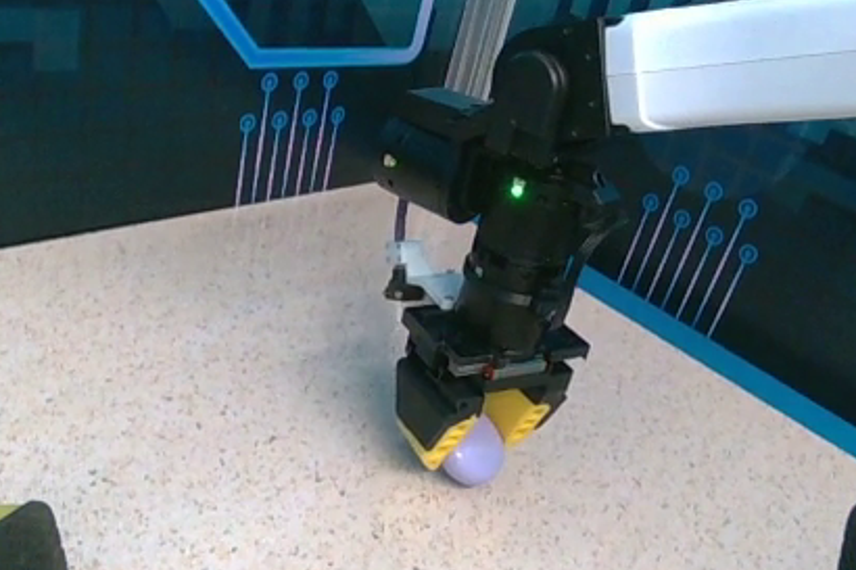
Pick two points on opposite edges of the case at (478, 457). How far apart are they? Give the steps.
Real span: about 3.9 cm
Edges: (458, 482), (498, 433)
Span in the image = sqrt((498 - 458)^2 + (482 - 433)^2) = 63 px
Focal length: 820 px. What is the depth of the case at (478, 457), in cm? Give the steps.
Depth = focal length * real span / span in the image = 820 * 3.9 / 63 = 50.8 cm
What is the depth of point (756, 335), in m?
0.77
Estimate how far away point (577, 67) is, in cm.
39.2
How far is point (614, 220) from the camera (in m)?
0.44
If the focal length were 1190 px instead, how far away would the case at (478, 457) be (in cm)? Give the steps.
Depth = focal length * real span / span in the image = 1190 * 3.9 / 63 = 73.7 cm
